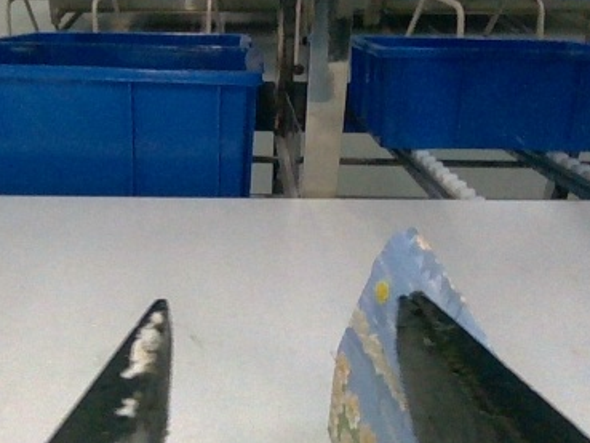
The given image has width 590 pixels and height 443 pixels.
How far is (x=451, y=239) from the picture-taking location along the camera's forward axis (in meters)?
0.64

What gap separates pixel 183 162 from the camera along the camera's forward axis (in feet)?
2.40

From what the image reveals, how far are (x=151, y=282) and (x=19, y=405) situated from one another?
0.16 metres

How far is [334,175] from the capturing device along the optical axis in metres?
0.68

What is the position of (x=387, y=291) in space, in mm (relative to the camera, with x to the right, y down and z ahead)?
(47, 36, 343)

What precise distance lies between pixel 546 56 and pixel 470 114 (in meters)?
0.15

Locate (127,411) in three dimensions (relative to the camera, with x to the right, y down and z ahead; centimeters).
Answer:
(-1.9, 2.2, 7.4)

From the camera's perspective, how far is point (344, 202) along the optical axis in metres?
0.69

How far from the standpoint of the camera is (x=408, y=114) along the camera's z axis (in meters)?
1.09

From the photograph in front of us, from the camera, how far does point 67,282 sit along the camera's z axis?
0.55 m

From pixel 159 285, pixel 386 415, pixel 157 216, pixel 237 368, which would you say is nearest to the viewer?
pixel 386 415

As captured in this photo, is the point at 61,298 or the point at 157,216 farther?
the point at 157,216

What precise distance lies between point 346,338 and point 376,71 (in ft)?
2.61

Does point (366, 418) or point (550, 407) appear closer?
point (550, 407)

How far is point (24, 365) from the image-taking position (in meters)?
0.46

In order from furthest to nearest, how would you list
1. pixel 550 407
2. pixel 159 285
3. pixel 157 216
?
pixel 157 216
pixel 159 285
pixel 550 407

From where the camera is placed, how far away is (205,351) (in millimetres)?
489

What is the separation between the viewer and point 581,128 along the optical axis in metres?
1.11

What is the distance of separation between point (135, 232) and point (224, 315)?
150 millimetres

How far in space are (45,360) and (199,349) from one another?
114 mm

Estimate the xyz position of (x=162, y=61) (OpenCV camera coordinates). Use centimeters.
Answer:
(-21.4, -26.0, 100.9)

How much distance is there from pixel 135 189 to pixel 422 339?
2.200 feet

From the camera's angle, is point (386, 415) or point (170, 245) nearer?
point (386, 415)
